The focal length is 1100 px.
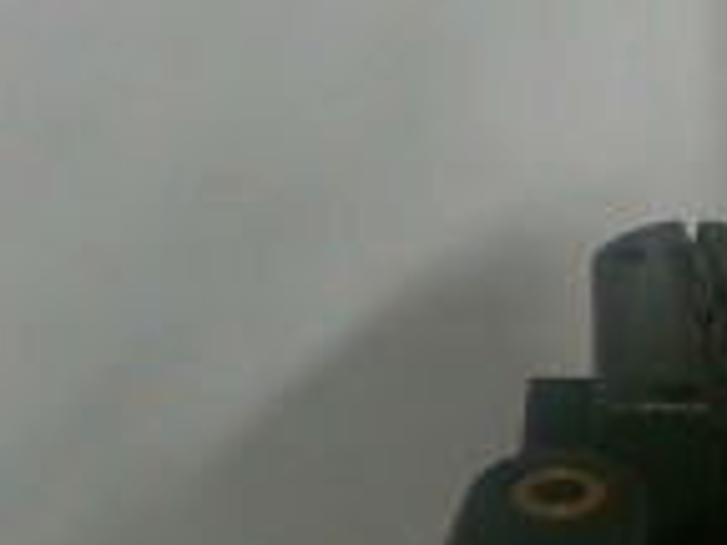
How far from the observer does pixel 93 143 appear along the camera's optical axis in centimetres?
12.9

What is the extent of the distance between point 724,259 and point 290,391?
0.181ft

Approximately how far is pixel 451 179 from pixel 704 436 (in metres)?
0.059

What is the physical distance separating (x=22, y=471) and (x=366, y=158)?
0.050 metres

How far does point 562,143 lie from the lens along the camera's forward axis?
124mm

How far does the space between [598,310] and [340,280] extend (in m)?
0.046

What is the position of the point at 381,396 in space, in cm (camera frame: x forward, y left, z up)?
(12.4, -0.3, -1.4)

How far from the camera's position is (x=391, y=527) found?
4.86 inches

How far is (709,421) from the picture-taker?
2.81 inches

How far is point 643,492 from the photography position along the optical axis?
0.223 ft

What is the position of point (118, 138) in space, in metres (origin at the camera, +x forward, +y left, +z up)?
(0.129, 0.026, 0.015)

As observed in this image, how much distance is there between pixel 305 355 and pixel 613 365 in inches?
2.11

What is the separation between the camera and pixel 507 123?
0.125 m

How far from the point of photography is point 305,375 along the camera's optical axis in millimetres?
125

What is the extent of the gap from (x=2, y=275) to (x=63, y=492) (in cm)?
2.5

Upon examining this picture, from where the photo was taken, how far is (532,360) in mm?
123

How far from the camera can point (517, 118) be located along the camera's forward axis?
125 mm

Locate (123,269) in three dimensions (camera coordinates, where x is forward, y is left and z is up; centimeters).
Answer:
(12.8, 2.5, 0.0)
